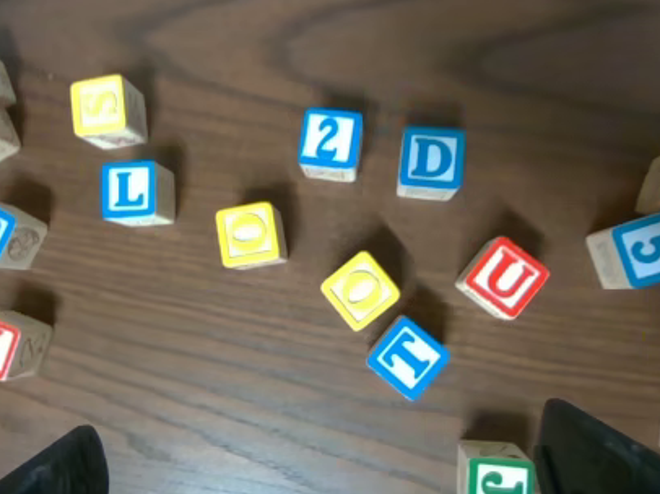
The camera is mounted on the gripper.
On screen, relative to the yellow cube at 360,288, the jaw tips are lower.
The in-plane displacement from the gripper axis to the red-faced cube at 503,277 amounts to 0.094 metres right and 0.039 metres down.
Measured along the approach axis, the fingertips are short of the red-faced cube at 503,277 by 0.158 metres.
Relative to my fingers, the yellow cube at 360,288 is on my right.
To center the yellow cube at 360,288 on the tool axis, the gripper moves 0.026 metres right and 0.047 metres down.
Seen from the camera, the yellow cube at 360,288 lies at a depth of 0.262 metres.
